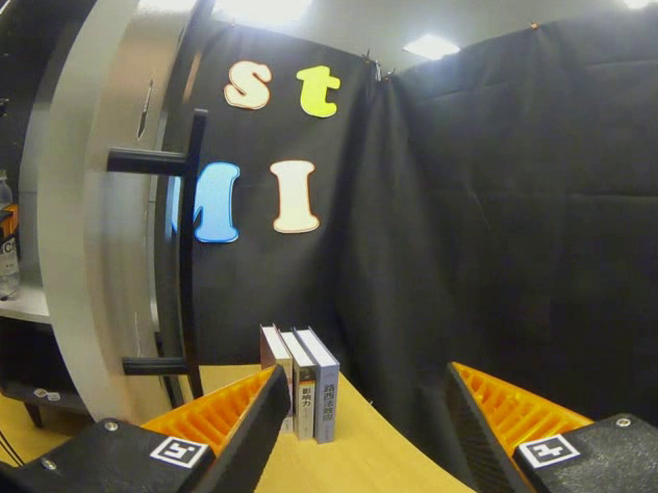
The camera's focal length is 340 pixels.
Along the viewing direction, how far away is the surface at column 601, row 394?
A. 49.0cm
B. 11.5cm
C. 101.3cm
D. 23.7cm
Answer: A
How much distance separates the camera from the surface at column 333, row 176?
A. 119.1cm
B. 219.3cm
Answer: A
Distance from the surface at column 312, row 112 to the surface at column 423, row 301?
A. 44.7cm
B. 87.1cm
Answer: B
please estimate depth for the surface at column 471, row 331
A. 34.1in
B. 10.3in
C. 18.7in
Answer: A
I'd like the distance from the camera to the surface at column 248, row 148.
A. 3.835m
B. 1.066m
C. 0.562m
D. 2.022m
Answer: B
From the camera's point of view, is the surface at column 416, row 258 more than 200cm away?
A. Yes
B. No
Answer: B
